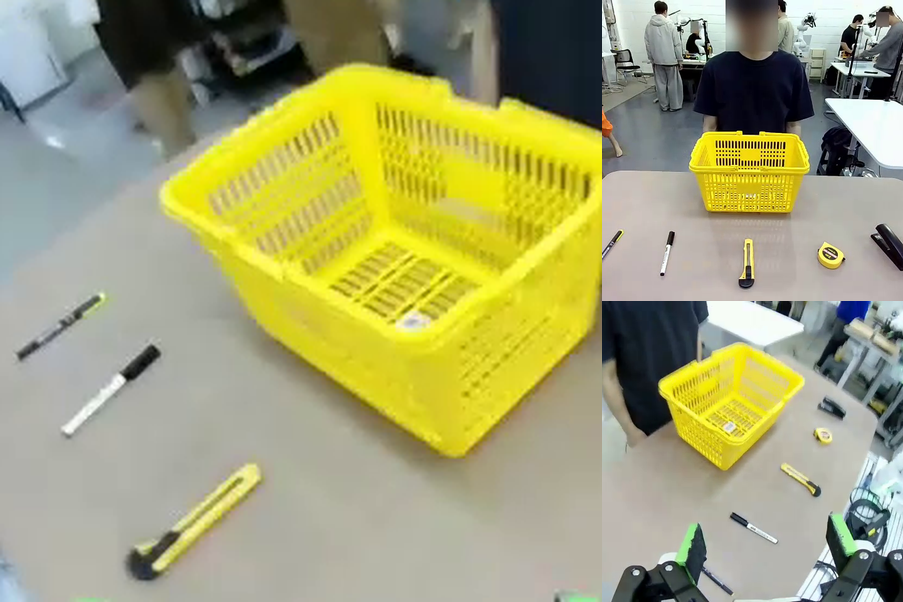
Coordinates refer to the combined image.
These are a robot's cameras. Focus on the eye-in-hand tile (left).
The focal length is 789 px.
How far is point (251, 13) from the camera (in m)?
2.936
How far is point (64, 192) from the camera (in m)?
2.965
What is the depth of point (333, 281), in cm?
83.3
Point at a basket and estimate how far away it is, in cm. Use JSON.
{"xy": [403, 248], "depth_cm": 83.7}
